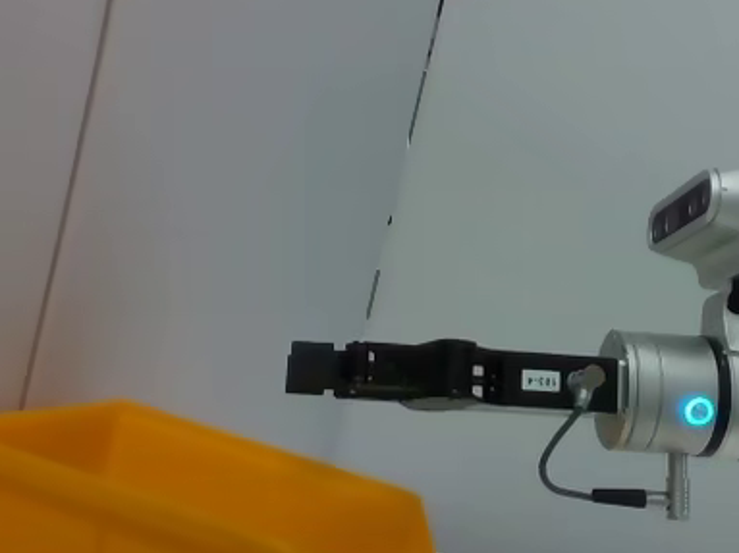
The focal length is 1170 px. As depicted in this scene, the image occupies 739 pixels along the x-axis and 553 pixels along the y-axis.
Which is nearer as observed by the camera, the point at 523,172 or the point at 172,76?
the point at 172,76

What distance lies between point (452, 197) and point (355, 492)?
1.358ft

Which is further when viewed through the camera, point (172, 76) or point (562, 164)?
point (562, 164)

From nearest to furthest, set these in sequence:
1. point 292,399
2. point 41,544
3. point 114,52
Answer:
point 41,544, point 114,52, point 292,399

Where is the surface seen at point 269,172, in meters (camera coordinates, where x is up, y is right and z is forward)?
(0.069, -0.066, 0.778)

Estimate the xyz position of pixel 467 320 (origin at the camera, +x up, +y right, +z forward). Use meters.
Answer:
(-0.037, 0.081, 0.959)

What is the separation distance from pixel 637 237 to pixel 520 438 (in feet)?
0.620

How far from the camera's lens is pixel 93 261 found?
2.092 ft

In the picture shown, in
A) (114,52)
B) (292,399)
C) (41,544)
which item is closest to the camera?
(41,544)

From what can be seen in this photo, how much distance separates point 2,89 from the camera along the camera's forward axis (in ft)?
1.799

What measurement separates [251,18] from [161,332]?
19.7 cm

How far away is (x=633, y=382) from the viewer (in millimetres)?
571

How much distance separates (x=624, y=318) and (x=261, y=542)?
533mm

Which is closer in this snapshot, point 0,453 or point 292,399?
point 0,453

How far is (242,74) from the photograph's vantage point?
0.721 m

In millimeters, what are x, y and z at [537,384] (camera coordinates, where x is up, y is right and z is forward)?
(-54, 83, 577)

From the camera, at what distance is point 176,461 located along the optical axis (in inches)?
24.90

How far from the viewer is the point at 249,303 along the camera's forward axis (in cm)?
80.1

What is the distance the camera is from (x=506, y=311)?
37.48 inches

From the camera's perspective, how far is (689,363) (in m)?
0.580

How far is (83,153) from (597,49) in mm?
473

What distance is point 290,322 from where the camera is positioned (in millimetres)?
860

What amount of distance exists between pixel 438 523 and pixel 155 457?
385 mm
